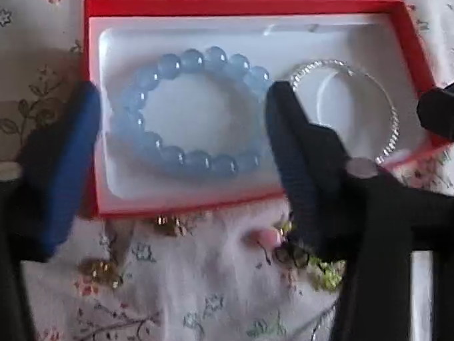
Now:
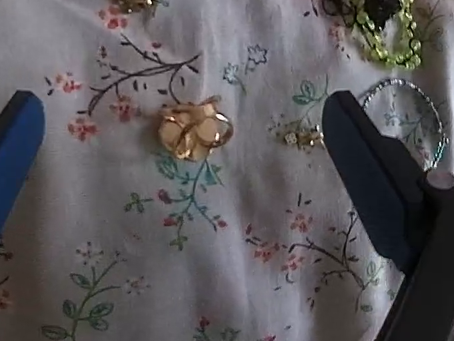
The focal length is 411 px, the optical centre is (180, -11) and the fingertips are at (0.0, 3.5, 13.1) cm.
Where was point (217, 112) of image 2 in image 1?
out of view
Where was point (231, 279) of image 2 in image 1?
out of view
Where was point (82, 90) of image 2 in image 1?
[65, 339]
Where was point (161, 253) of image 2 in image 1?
out of view
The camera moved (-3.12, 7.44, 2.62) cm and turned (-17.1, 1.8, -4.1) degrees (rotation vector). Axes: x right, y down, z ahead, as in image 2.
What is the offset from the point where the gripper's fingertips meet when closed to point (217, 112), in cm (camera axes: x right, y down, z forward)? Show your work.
Same point in image 1: out of view, so can't triangulate
Estimated depth ≈ 15.7 cm
Right of the camera = (x − centre x) × depth ÷ focal length = (217 − 180) × 15.7 ÷ 411 = 1.4 cm
Down from the camera = (y − centre y) × depth ÷ focal length = (112 − (-11)) × 15.7 ÷ 411 = 4.7 cm
Offset = (right, down, depth) − fingertips = (1.4, 4.7, 15.7) − (0.0, 3.5, 13.1) = (1.4, 1.2, 2.6) cm
Between the fingers? no
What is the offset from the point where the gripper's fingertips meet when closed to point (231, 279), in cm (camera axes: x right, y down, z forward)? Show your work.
Same point in image 1: out of view, so can't triangulate
Estimated depth ≈ 13.5 cm
Right of the camera ≈ 2.1 cm
Down from the camera ≈ 11.7 cm
Offset = (right, down, depth) − fingertips = (2.1, 11.7, 13.5) − (0.0, 3.5, 13.1) = (2.1, 8.2, 0.4) cm
Between the fingers? no
